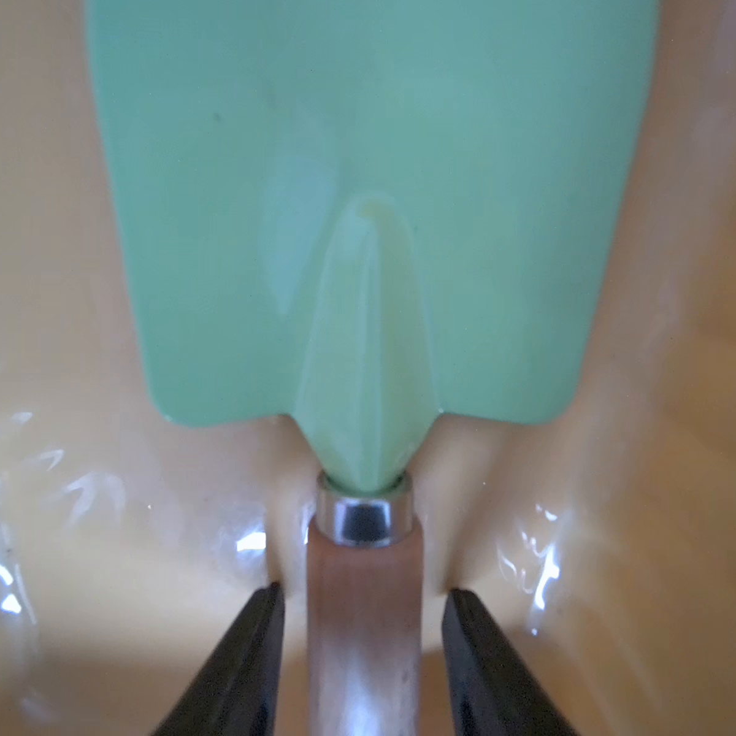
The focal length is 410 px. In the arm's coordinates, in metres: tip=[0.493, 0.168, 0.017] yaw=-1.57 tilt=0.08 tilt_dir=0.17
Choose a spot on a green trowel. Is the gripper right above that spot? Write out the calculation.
Green trowel: at (368, 164)
Going straight down, the gripper lands at: (364, 606)
Error right in the image ≈ 0.000 m
Error up in the image ≈ 0.086 m
Image right, in the arm's axes = (cos(yaw), sin(yaw)) = (cos(-1.57), sin(-1.57)) = (0.001, -1.000)
Image up, in the arm's axes = (-sin(yaw), cos(yaw)) = (1.000, 0.001)
Move = error right × image right + error up × image up = 0.000 × (0.001, -1.000) + 0.086 × (1.000, 0.001) = (0.086, 0.000) m
New position = tip + move = (0.493, 0.168) + (0.086, 0.000) = (0.579, 0.168) m
Distance to move = √(0.086² + 0.000²) = 0.086 m
Lined up (within 0.02 m)? 0.086 ≥ 0.02, so no
